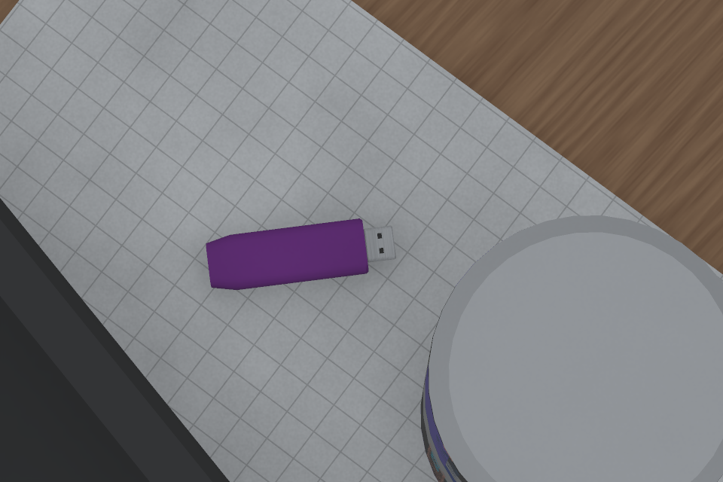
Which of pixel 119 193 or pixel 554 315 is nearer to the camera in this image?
pixel 554 315

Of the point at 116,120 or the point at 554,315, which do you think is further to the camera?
the point at 116,120

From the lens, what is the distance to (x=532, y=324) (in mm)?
593

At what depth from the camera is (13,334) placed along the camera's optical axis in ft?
2.340

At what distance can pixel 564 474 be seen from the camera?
58.9 cm

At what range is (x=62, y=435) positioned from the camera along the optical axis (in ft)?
2.329

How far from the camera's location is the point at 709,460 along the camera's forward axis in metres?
0.589

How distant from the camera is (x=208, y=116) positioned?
72.3 cm

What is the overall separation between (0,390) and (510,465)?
0.169m

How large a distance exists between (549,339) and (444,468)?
0.060 meters

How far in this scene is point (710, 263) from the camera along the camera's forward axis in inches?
28.32

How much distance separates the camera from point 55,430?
71.0 centimetres

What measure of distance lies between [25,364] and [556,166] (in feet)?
0.452

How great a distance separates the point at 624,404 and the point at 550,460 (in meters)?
0.019

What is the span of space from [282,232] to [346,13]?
2.28 inches

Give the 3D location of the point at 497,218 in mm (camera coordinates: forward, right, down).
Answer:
(719, 33, -6)

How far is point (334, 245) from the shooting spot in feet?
2.331

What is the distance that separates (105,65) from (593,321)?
0.594ft

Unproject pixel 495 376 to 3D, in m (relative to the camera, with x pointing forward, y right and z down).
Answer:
(0.592, 0.027, 0.027)

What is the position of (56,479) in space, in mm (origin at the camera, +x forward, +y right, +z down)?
(709, -73, 57)

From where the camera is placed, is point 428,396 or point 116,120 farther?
point 116,120
